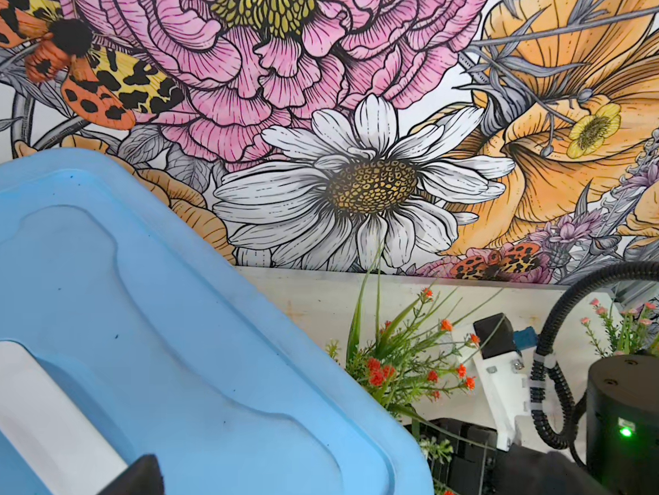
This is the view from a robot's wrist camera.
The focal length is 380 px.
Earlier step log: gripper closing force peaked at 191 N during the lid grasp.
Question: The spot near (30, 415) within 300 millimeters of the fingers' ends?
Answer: Yes.

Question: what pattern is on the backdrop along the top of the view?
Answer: It has a colourful illustrated print of large flowers and winged insects with black outlines.

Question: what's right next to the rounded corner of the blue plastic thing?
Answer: A green plant with small red-orange flowers is right next to it.

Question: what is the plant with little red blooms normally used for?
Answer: Decoration

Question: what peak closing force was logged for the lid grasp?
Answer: 191 N

